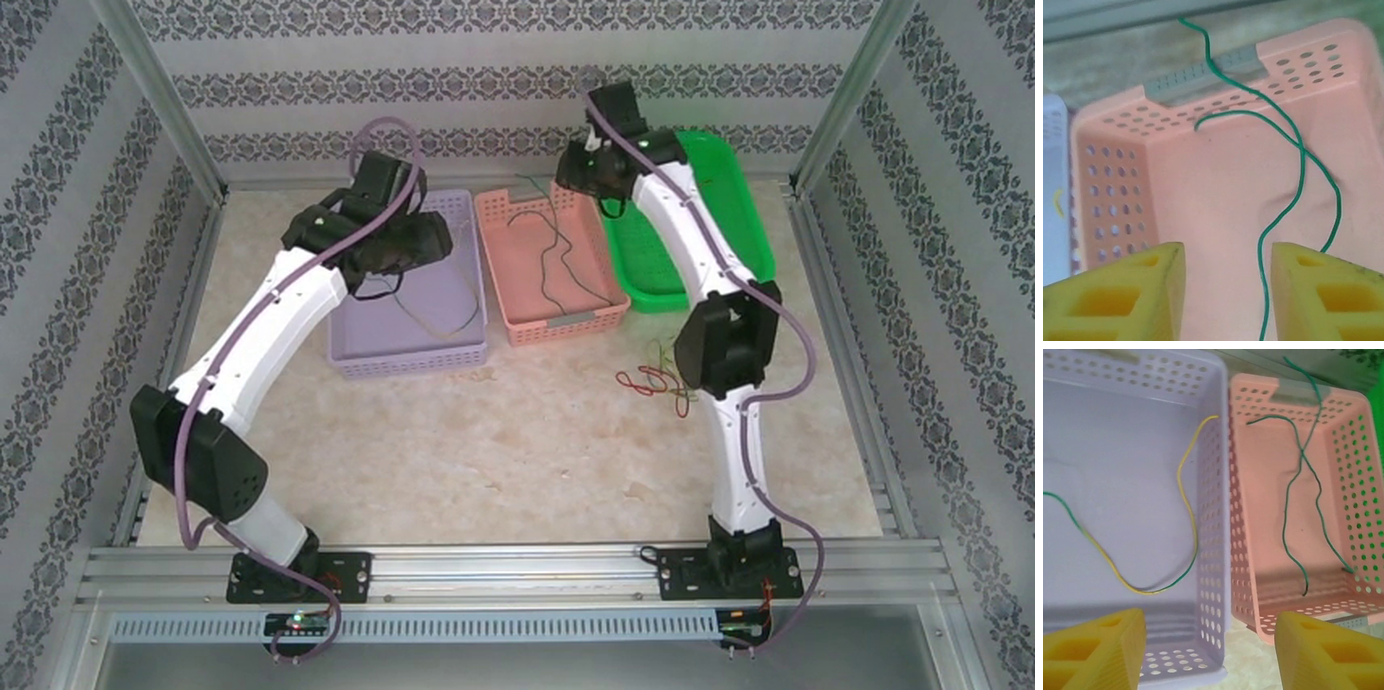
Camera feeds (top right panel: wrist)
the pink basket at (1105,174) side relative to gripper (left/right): left
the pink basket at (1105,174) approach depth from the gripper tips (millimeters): 168
